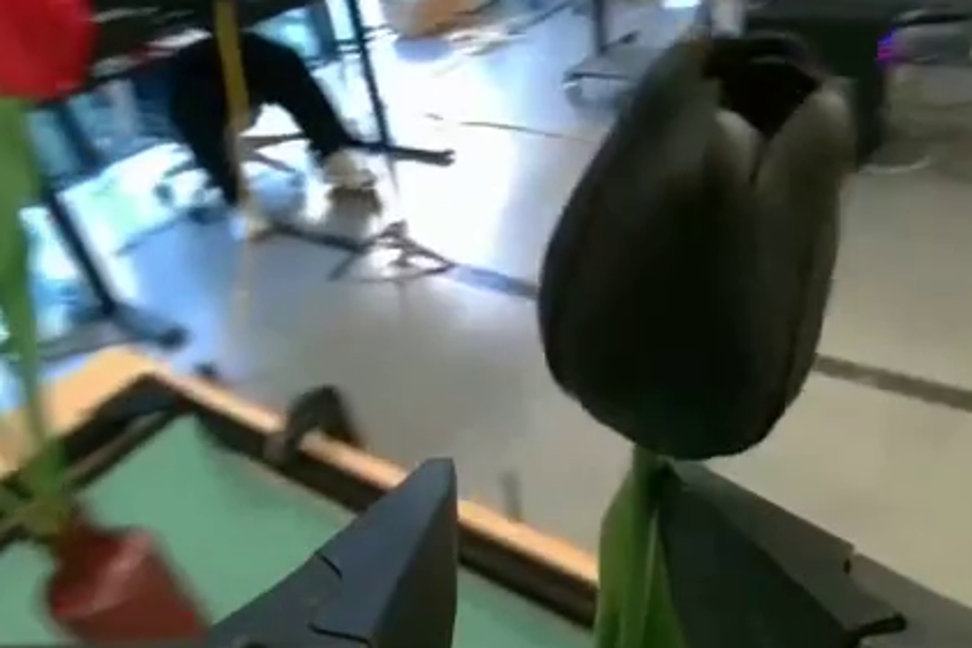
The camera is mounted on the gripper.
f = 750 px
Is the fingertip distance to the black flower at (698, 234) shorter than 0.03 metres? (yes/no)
No.
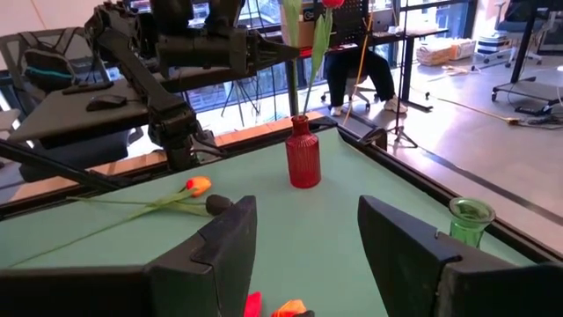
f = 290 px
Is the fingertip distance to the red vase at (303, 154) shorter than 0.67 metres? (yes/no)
Yes.
